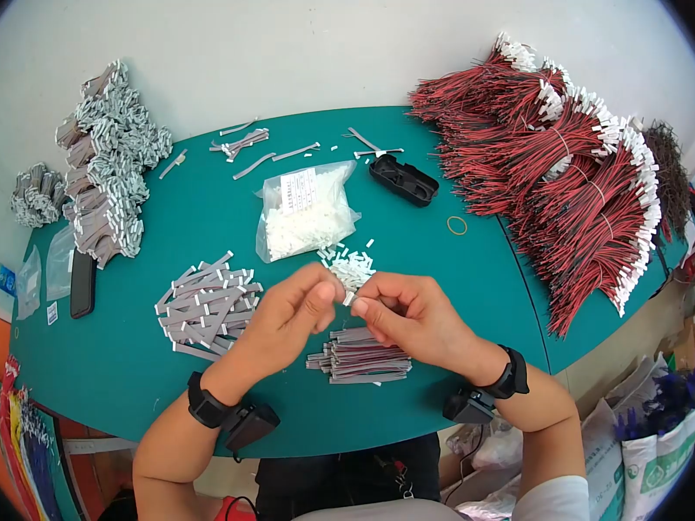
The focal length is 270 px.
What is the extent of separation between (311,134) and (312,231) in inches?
9.63

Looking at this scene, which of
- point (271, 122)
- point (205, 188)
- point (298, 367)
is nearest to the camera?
point (298, 367)

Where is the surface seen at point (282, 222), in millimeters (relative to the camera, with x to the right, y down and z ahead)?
(-83, -48, 333)

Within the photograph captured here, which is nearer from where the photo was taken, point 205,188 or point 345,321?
point 345,321

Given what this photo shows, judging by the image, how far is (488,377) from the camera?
0.210 meters

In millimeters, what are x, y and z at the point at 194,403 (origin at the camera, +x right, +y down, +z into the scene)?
(-142, 137, 195)

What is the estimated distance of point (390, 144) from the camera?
0.451m

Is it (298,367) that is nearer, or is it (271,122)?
(298,367)

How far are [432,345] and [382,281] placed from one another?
0.233ft

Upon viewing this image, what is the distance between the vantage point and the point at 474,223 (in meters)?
0.384

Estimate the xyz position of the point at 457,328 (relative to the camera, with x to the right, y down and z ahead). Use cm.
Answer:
(9.4, 5.8, 21.0)

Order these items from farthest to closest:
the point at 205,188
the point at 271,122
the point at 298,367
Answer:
the point at 271,122
the point at 205,188
the point at 298,367

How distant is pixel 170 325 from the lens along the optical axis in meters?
0.284

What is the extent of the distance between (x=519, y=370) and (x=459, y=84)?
520 millimetres

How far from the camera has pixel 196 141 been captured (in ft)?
1.528

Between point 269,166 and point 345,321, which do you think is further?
point 269,166

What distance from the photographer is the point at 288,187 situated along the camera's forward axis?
33.8cm

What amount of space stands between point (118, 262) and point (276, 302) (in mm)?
359

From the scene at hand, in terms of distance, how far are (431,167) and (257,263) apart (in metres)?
0.321

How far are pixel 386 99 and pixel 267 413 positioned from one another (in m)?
0.578

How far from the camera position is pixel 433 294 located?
0.212 meters

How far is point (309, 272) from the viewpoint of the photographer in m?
0.235

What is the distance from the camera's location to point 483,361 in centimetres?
20.9
